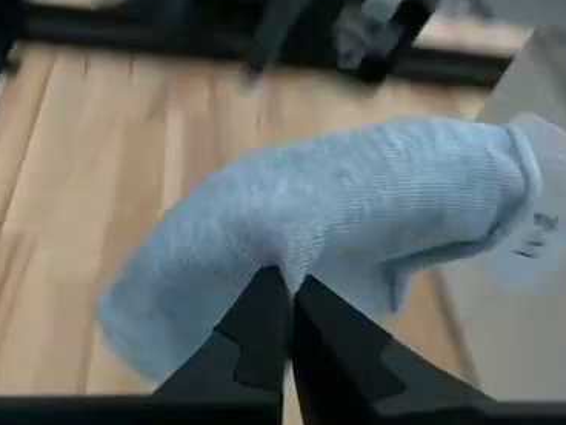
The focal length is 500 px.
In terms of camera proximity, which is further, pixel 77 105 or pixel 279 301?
pixel 77 105

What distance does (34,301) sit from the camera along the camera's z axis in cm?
36.8

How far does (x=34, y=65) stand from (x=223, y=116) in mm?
224

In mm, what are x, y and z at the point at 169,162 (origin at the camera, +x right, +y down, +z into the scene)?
(-115, -50, 492)

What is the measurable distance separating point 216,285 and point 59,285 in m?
0.310

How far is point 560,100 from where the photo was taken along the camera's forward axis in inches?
13.21

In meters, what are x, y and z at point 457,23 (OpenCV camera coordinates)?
(0.272, -0.296, 0.801)

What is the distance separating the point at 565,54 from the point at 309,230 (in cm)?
36.0

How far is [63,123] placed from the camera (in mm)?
492

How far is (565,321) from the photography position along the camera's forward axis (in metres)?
0.321

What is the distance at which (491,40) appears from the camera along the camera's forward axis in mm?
789

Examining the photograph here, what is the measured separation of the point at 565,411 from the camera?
0.122 ft

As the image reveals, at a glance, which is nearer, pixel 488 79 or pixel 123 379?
pixel 123 379

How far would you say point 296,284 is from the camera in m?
0.099

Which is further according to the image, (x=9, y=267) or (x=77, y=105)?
(x=77, y=105)

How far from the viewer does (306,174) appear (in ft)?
0.403

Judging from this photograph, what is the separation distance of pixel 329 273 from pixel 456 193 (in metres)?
0.036

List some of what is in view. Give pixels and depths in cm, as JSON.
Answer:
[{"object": "pale grey sock", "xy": [339, 240], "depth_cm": 11.5}]
